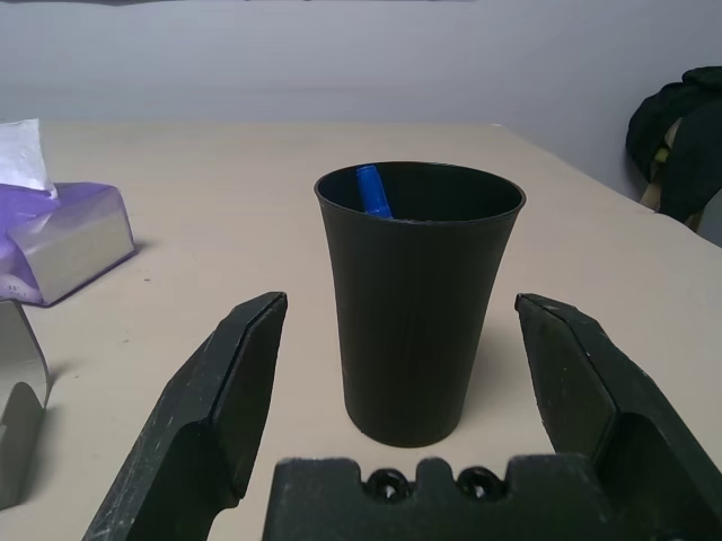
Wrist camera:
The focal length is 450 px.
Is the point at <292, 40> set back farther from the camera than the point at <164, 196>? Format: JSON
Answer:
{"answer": true}
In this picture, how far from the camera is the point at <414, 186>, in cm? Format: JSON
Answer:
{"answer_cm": 21}
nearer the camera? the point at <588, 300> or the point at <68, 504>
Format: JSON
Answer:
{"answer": "point at <68, 504>"}
